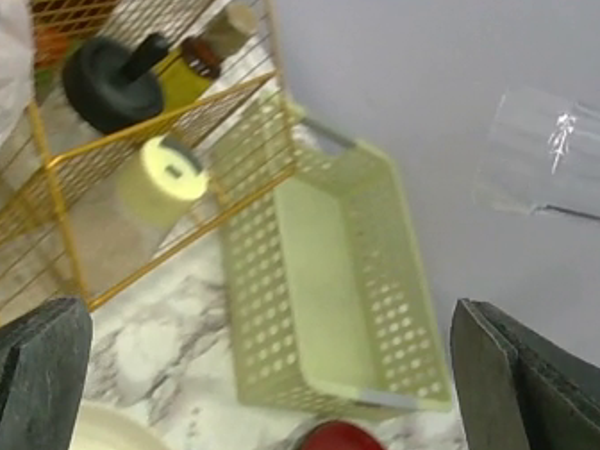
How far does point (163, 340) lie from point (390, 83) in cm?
44.4

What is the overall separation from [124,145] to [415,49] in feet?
1.589

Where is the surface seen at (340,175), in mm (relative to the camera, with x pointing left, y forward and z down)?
(-45, 794, -55)

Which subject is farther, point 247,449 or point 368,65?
point 368,65

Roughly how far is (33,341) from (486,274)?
0.755 m

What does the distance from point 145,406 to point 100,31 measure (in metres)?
0.267

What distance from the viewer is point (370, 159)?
2.561ft

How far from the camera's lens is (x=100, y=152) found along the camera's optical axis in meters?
0.394

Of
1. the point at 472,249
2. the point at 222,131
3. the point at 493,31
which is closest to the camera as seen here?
the point at 222,131

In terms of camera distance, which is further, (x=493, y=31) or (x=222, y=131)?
(x=493, y=31)

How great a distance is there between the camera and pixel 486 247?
0.817 m

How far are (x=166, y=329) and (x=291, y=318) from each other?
10.0 cm

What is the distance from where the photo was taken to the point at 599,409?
0.085 m

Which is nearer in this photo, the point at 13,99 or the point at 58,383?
the point at 58,383

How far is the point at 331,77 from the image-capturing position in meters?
0.878

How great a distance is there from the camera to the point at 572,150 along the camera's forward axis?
38.0 cm

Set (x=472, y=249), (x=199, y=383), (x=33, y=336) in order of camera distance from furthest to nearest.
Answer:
1. (x=472, y=249)
2. (x=199, y=383)
3. (x=33, y=336)

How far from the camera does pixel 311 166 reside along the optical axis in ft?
2.537

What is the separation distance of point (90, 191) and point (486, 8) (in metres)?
0.510

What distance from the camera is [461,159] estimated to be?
81.2 centimetres

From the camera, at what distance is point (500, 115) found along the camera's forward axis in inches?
15.36

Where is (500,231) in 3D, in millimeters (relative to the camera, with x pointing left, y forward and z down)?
(-231, 804, 7)

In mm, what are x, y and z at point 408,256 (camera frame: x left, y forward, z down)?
(-114, 742, 33)
